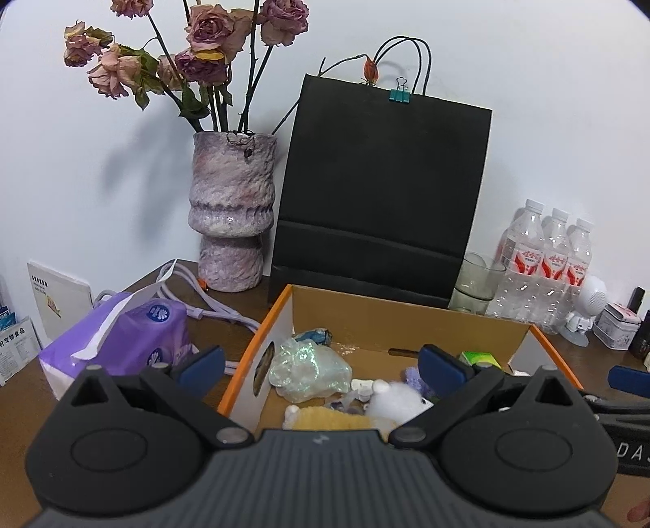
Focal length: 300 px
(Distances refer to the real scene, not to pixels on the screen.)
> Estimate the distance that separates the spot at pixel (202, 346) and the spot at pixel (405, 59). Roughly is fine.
521 mm
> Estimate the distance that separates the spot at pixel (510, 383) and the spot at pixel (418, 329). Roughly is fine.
290 mm
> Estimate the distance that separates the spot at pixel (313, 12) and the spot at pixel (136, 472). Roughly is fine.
591 mm
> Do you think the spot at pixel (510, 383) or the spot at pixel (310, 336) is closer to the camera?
the spot at pixel (510, 383)
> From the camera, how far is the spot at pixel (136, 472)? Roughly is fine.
40 mm
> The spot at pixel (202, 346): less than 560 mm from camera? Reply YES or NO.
YES
